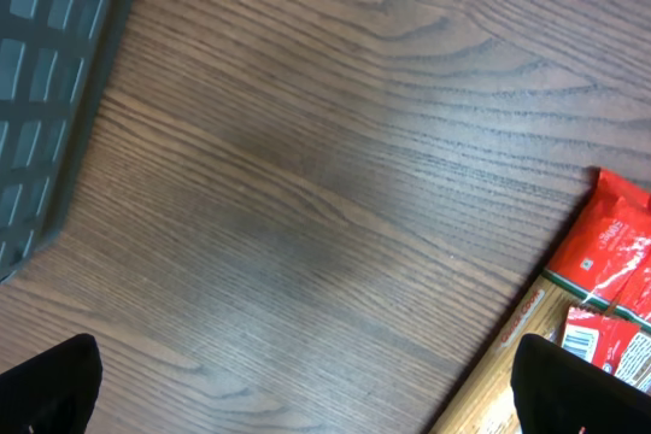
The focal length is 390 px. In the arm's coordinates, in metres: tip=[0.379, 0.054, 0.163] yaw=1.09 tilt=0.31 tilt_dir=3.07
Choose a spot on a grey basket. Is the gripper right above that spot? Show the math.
Grey basket: at (13, 56)
Spot straight below the gripper: (331, 224)
Offset right in the picture ≈ -0.133 m
Offset up in the picture ≈ 0.087 m
Picture right, in the arm's axes = (cos(yaw), sin(yaw)) = (cos(1.09), sin(1.09)) = (0.462, 0.887)
Picture up, in the arm's axes = (-sin(yaw), cos(yaw)) = (-0.887, 0.462)
Move = offset right × picture right + offset up × picture up = -0.133 × (0.462, 0.887) + 0.087 × (-0.887, 0.462) = (-0.139, -0.078) m
Goal = tip + move = (0.379, 0.054) + (-0.139, -0.078) = (0.240, -0.024) m
Length of the move = √((-0.139)² + (-0.078)²) = 0.159 m
Lined up (within 0.02 m)? 0.159 ≥ 0.02, so no
